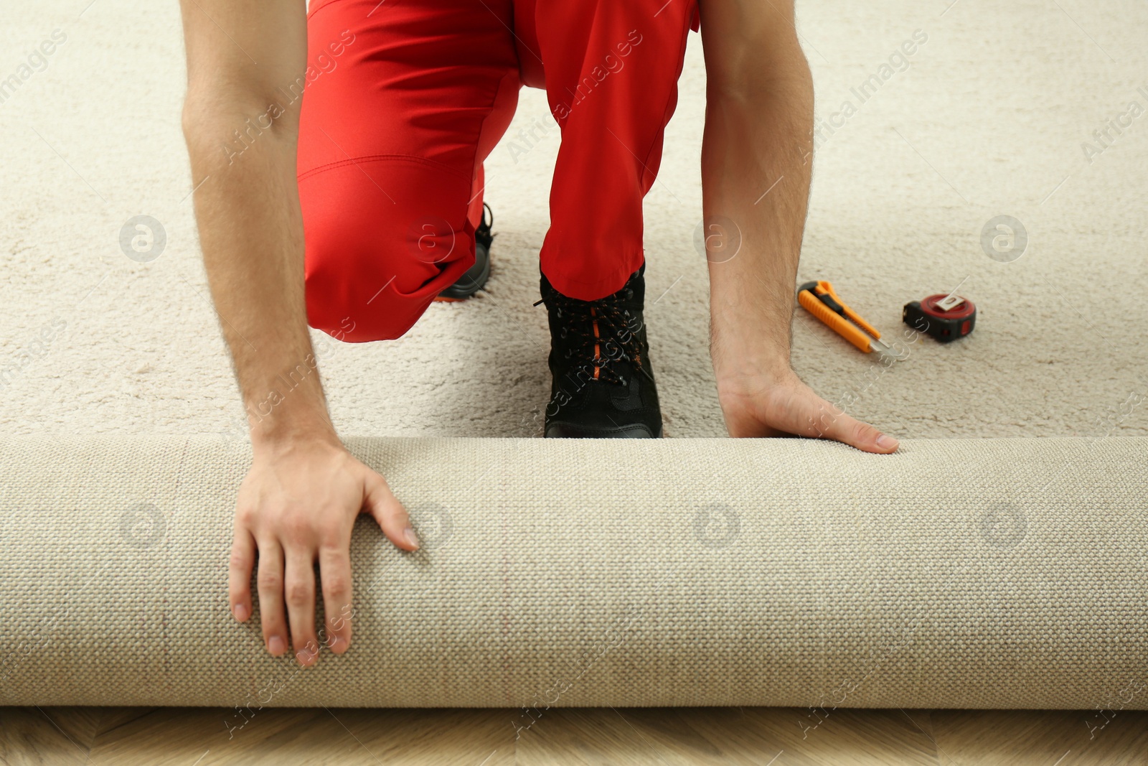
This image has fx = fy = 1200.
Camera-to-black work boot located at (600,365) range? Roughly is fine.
1058 millimetres.

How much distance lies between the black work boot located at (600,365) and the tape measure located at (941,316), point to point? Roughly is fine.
378 millimetres.

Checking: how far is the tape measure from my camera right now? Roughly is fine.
1201 millimetres.

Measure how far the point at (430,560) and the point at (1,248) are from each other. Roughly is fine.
759 millimetres.

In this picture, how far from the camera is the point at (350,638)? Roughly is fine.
773 millimetres.

